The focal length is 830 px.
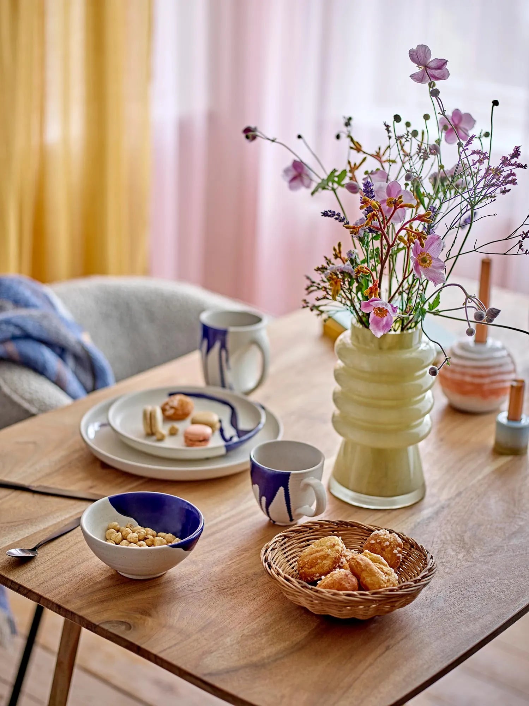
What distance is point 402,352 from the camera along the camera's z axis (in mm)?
957

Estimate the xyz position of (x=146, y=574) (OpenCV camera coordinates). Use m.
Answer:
(-0.12, 0.22, 0.81)

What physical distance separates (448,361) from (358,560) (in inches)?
8.1

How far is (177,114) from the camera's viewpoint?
9.49 ft

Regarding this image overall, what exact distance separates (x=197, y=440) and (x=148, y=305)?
42.6 inches

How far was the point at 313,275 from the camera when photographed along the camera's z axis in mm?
2834

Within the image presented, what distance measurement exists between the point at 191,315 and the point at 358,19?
107cm

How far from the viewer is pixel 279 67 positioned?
8.88 feet

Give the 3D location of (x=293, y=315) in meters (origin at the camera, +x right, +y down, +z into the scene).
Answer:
(0.06, -0.07, 1.66)

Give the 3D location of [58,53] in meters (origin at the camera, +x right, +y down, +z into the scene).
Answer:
(-0.59, -0.87, 2.40)

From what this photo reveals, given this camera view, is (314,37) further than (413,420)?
Yes

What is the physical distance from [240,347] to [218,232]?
1.88m

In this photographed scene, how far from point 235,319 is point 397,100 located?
4.69 feet

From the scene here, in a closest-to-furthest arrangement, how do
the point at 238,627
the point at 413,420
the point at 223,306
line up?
the point at 238,627, the point at 413,420, the point at 223,306

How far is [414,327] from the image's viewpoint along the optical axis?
3.13ft

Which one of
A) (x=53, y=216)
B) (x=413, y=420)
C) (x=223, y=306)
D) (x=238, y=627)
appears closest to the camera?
(x=238, y=627)

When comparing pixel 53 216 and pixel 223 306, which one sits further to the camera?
pixel 53 216

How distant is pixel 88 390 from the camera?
5.75 feet

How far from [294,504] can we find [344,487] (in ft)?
0.40

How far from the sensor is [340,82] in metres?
2.58

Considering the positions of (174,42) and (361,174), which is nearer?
(361,174)

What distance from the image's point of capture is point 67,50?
2.42 meters

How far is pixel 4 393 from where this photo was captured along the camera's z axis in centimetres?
147
